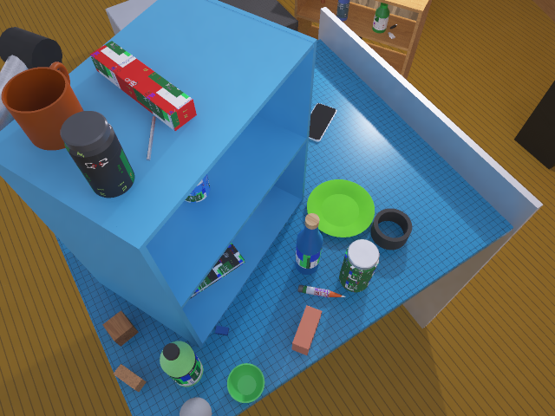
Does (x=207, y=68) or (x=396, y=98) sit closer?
(x=207, y=68)

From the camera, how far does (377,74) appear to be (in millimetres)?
1400

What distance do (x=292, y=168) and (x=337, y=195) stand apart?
18.1 centimetres

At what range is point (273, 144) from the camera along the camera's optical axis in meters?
1.00

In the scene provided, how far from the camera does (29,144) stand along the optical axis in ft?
2.22

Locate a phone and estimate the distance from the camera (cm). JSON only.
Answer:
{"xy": [320, 120], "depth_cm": 138.4}

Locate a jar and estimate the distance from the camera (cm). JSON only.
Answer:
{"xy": [359, 265], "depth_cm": 98.3}

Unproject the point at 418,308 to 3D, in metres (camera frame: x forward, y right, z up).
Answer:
(1.931, 0.603, -0.432)

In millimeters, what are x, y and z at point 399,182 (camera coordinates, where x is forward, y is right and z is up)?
(1276, 344, 72)

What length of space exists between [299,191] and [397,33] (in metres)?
1.08

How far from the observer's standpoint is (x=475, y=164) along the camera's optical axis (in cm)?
121.2

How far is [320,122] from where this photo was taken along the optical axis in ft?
4.53

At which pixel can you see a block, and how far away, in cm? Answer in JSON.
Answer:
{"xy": [306, 330], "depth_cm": 100.4}

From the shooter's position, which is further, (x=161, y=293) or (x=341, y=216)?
(x=341, y=216)

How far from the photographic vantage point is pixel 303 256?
1.05 metres

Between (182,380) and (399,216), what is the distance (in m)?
0.66

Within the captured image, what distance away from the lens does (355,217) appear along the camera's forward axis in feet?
3.98

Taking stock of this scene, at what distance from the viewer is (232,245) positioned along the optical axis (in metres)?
1.15

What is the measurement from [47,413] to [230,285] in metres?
1.26

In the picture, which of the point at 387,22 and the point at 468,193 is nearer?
the point at 468,193
